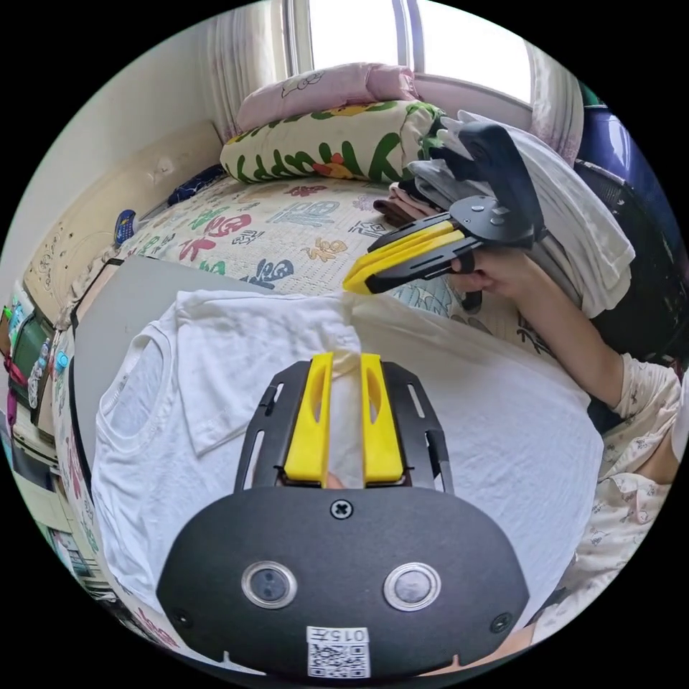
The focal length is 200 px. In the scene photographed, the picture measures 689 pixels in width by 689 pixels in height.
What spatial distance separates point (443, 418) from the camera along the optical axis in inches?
9.94

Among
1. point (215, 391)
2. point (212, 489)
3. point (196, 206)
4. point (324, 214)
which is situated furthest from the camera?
point (196, 206)

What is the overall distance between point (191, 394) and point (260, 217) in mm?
687

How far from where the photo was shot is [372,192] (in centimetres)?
70.0

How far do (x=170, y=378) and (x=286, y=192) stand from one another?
3.167ft

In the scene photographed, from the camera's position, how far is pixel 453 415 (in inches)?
10.00

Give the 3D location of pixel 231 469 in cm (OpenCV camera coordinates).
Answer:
(-16.3, 16.8, 22.6)

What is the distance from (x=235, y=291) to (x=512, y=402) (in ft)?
1.837

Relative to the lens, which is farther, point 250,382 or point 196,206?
point 196,206

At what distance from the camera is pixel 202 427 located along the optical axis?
0.255 metres

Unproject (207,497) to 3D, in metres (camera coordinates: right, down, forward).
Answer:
(-0.205, 0.216, 0.205)

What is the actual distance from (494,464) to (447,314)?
27.7 cm

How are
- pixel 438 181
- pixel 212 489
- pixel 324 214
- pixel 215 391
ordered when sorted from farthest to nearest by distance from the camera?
1. pixel 324 214
2. pixel 438 181
3. pixel 215 391
4. pixel 212 489

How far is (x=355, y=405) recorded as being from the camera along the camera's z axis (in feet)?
0.874

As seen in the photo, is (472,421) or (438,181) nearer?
(472,421)

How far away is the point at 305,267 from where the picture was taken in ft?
1.448

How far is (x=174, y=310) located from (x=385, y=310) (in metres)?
0.506

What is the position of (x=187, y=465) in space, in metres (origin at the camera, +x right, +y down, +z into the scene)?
(-0.252, 0.182, 0.227)

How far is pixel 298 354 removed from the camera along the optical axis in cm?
30.6

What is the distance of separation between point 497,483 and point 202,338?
0.555 meters

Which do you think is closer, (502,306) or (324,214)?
(502,306)

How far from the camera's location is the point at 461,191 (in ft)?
1.154

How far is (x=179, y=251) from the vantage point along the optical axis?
0.593m
